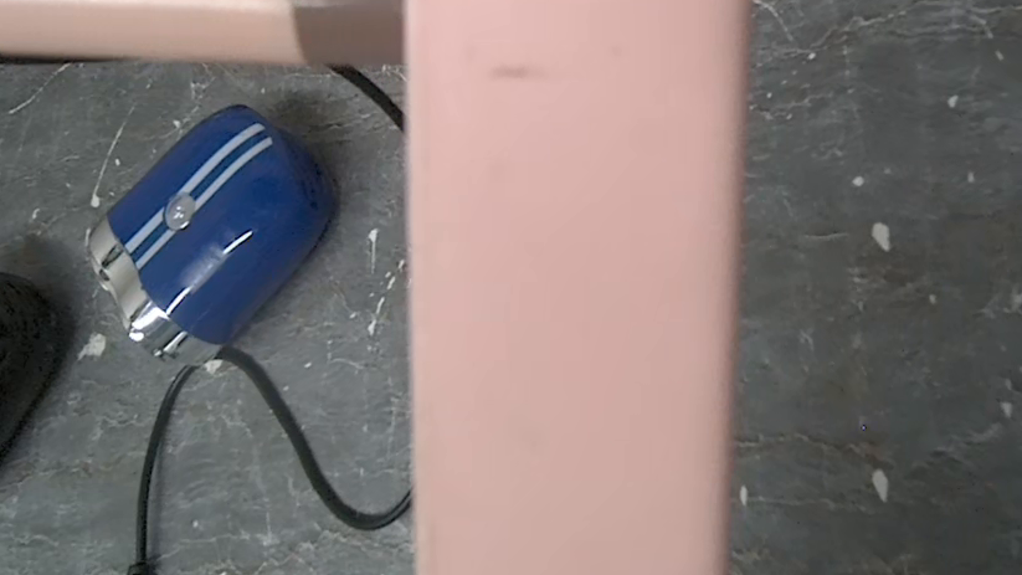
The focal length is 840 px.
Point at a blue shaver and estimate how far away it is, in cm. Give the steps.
Pixel: (220, 220)
Edges: (146, 172), (270, 296)
Size in the image = √((270 - 146)² + (296 - 172)²) = 175 px
Actual size ≈ 5.1 cm
Distance = focal length × actual size / size in the image = 840 × 5.1 / 175 = 24.5 cm
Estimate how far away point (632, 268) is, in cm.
6.2
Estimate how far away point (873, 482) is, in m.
0.199
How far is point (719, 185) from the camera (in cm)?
6.1
